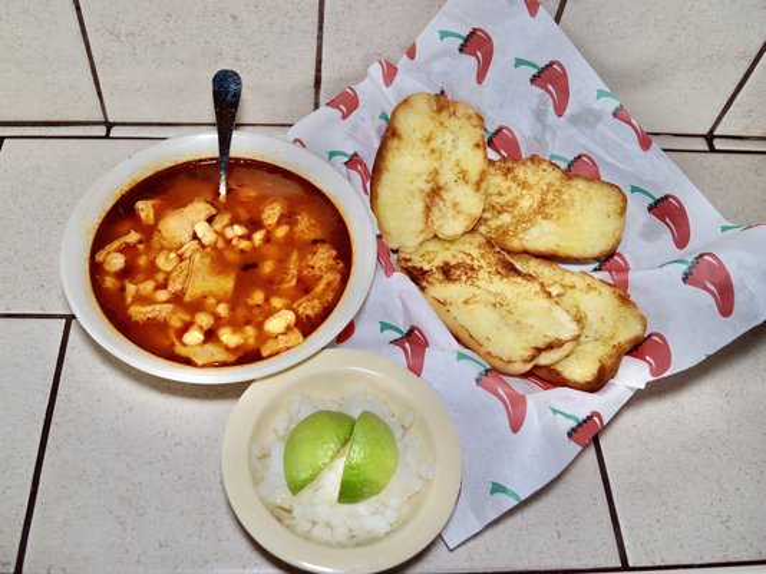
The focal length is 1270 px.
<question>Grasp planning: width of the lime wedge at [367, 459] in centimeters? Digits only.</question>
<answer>2.8</answer>
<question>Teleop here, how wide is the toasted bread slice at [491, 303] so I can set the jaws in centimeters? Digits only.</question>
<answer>5.9</answer>
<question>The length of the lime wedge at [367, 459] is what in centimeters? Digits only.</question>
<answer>5.0</answer>
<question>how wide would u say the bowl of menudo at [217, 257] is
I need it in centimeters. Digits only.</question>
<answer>19.8</answer>
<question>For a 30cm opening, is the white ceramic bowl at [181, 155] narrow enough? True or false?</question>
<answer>true</answer>
